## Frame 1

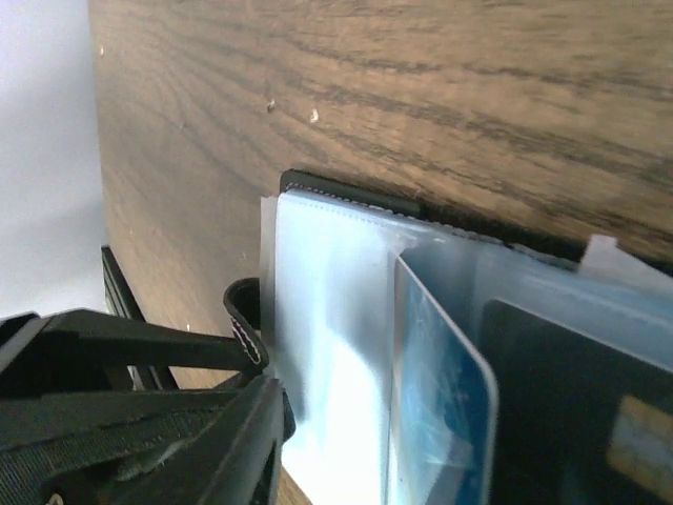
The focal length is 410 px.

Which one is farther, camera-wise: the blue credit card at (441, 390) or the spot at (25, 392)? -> The spot at (25, 392)
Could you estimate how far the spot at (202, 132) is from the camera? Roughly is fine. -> Approximately 19 cm
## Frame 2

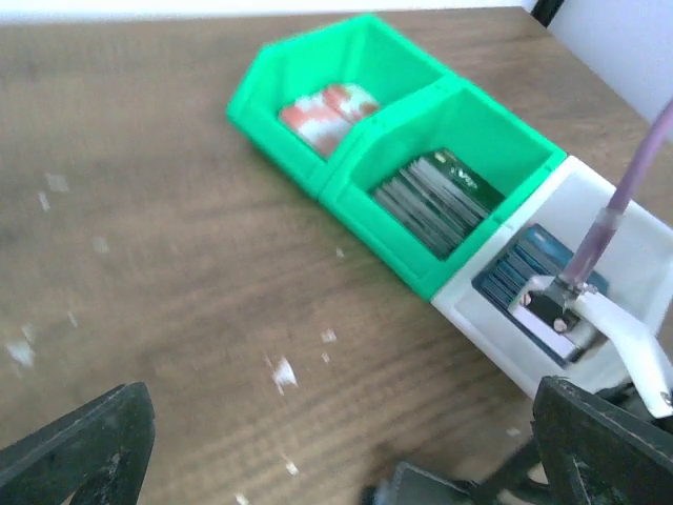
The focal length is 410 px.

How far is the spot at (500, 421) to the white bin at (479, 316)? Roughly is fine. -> Approximately 8 cm
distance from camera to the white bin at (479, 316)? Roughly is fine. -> Approximately 29 cm
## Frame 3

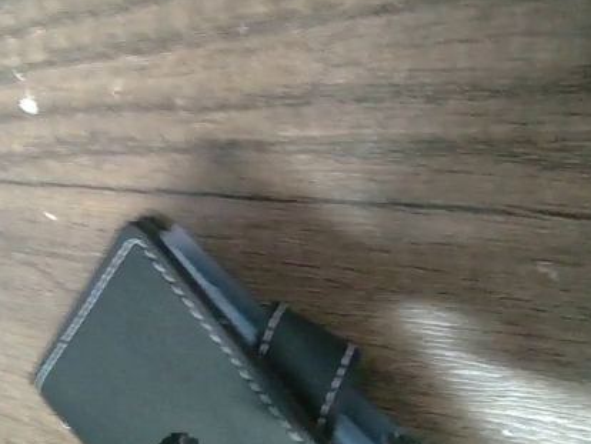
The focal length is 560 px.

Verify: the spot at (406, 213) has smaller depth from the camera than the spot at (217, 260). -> Yes
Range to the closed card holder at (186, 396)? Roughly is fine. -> Approximately 12 cm
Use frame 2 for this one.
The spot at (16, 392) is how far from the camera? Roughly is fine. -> Approximately 24 cm
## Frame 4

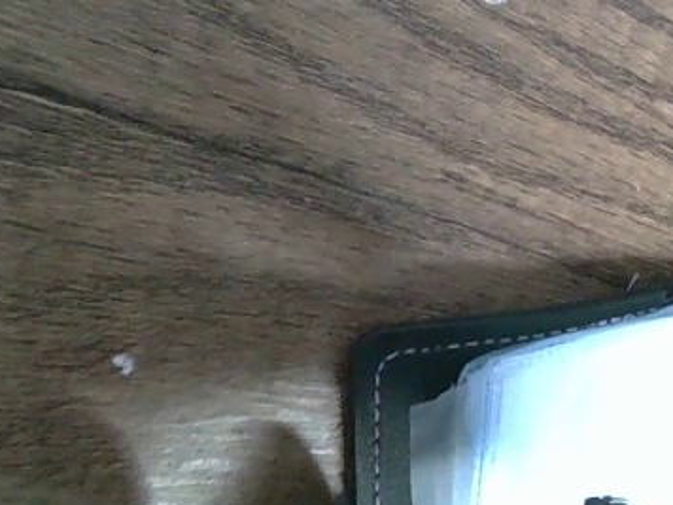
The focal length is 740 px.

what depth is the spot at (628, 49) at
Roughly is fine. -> Approximately 12 cm
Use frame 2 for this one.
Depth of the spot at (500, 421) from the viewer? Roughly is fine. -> Approximately 29 cm
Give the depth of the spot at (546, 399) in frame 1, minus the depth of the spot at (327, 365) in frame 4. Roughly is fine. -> -4 cm
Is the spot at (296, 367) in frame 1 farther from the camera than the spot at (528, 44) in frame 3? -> Yes
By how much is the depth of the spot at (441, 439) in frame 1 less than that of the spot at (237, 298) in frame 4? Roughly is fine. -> 3 cm
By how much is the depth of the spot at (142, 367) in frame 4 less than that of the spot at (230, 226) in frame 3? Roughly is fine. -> 3 cm
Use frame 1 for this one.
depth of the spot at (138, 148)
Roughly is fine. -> Approximately 29 cm
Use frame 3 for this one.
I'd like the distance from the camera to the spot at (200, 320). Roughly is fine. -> Approximately 11 cm
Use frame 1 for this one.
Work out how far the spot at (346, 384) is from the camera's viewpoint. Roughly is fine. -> Approximately 11 cm
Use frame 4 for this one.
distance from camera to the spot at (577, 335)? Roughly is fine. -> Approximately 11 cm
